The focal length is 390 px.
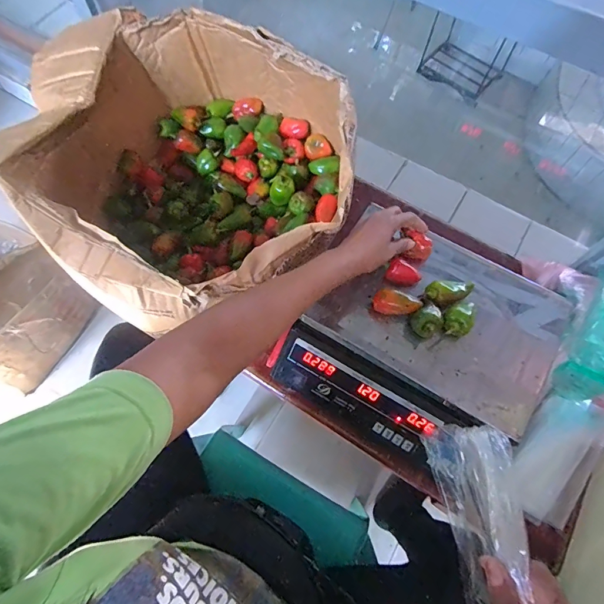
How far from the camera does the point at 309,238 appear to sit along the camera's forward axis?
50.5 cm

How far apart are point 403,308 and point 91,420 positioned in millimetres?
410

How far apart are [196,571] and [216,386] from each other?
0.142 meters

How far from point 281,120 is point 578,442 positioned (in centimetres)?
72.8

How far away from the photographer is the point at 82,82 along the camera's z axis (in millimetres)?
594

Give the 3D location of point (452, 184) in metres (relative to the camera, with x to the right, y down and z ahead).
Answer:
(0.457, -0.358, 1.198)

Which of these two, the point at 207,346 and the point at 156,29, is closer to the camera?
the point at 207,346

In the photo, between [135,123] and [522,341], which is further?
[135,123]

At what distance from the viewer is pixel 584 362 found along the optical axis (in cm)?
55.8

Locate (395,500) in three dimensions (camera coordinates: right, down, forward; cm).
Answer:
(21.0, 44.7, 88.7)

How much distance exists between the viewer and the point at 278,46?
1.984ft

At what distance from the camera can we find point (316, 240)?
0.518 m

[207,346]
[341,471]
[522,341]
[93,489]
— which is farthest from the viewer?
[341,471]

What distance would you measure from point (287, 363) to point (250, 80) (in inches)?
20.29

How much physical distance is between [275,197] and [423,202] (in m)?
0.649

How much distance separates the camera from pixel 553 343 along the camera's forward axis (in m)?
0.547

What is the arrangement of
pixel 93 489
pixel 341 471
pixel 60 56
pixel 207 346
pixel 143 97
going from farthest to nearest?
1. pixel 341 471
2. pixel 143 97
3. pixel 60 56
4. pixel 207 346
5. pixel 93 489

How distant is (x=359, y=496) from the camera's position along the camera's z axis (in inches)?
38.24

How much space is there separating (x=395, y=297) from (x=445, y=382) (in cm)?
13.2

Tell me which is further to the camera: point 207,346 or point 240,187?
point 240,187

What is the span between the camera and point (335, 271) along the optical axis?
468 millimetres

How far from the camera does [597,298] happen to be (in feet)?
1.942

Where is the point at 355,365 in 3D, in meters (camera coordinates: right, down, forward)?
(0.077, 0.091, 0.565)
